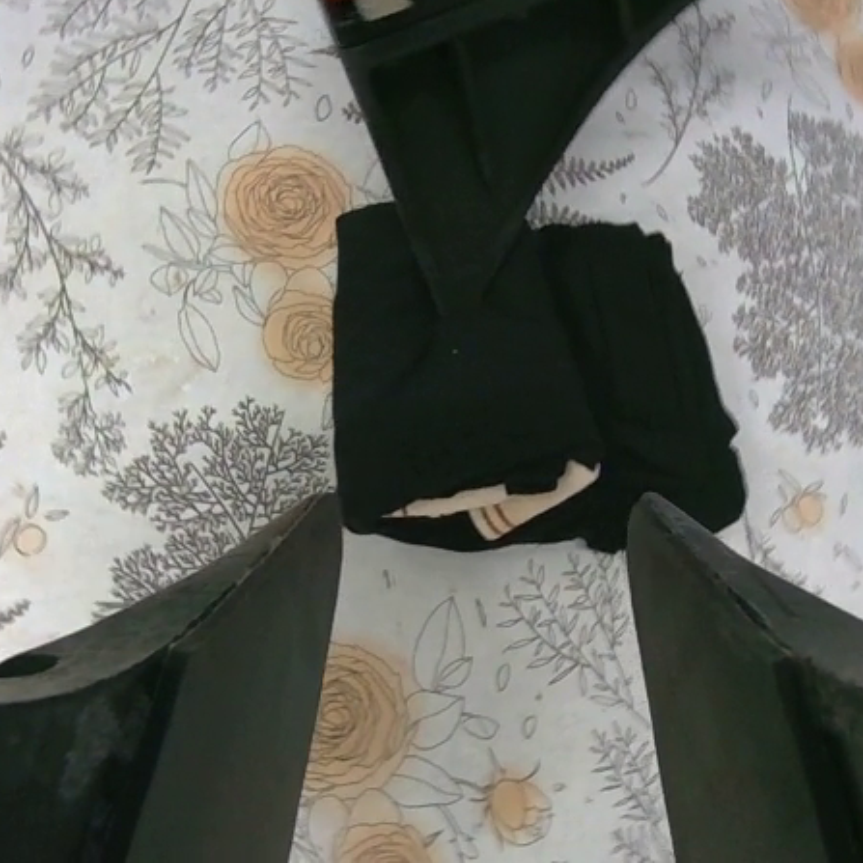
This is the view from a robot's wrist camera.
Is the pale label at pixel (508, 508) within a radius of 10 cm around the gripper fingertips? Return a boolean.

True

